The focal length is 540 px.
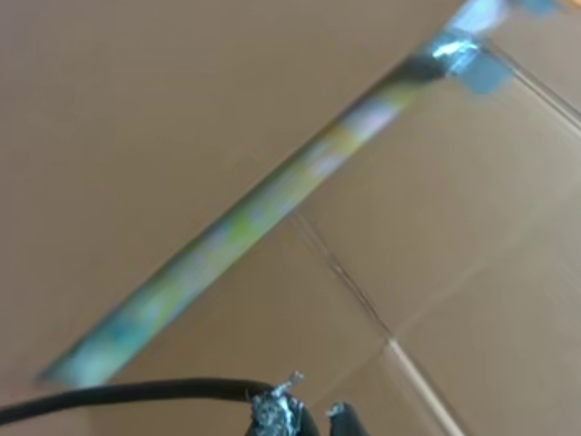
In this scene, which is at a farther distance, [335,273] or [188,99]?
[335,273]

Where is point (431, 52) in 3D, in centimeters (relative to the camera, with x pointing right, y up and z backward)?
(17.3, 20.2, -64.8)

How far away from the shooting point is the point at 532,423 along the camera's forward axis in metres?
0.497

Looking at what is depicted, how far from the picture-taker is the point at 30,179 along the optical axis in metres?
0.503

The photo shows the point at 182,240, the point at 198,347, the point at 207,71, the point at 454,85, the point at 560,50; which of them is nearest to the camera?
the point at 207,71

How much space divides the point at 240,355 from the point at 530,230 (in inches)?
15.19

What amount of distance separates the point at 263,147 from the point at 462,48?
0.885 ft

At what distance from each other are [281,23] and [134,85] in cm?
14.9

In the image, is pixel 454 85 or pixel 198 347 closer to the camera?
pixel 454 85

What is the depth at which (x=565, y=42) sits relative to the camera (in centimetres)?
57.4

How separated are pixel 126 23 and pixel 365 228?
0.347 m

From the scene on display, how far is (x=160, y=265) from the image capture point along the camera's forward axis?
69.6 centimetres

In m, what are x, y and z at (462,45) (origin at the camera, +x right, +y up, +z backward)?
(0.209, 0.208, -0.639)

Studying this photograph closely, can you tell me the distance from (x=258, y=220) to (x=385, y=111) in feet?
0.712

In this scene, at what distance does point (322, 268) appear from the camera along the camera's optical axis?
26.13 inches

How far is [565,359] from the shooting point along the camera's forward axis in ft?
1.624

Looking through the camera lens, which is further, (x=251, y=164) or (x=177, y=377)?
(x=177, y=377)

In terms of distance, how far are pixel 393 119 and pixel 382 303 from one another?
0.228 metres

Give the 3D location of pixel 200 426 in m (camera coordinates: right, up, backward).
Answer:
(-0.116, -0.272, -0.698)

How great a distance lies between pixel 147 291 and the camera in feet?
2.382

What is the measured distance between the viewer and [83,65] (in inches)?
17.66

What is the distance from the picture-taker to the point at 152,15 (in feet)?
1.463

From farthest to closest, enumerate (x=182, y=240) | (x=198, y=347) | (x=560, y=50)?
1. (x=198, y=347)
2. (x=182, y=240)
3. (x=560, y=50)
